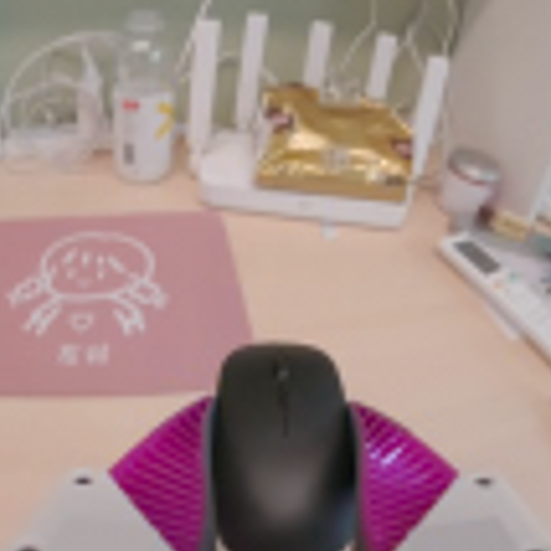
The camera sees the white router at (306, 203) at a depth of 446 mm.
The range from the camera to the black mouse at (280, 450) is 122 mm.
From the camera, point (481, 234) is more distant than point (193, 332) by 128 mm.
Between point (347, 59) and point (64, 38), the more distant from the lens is point (347, 59).
